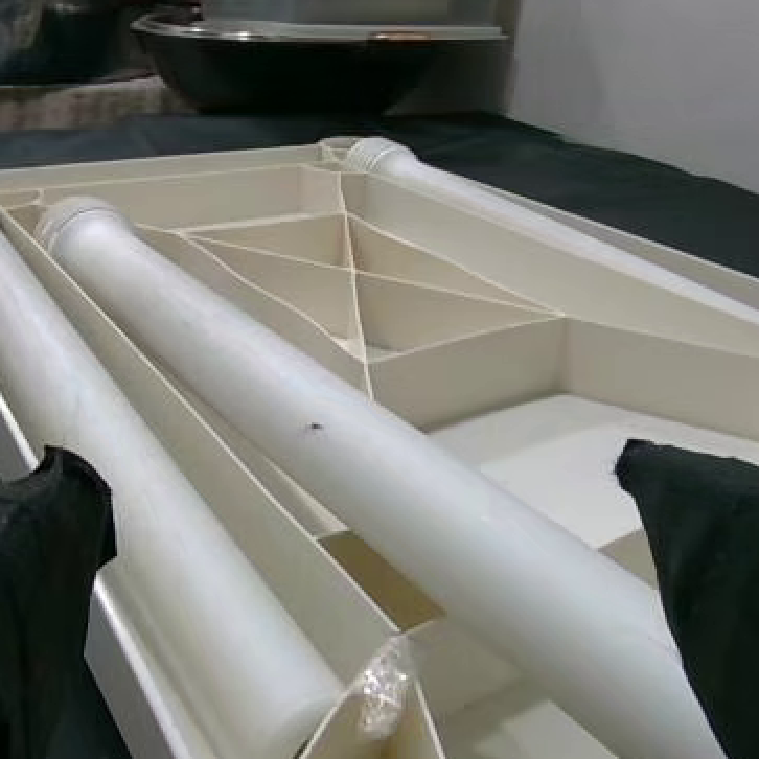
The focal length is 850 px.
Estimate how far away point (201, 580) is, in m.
0.179
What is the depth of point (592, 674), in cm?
16.2
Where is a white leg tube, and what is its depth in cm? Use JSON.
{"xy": [557, 607], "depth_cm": 17.3}
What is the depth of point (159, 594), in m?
0.180
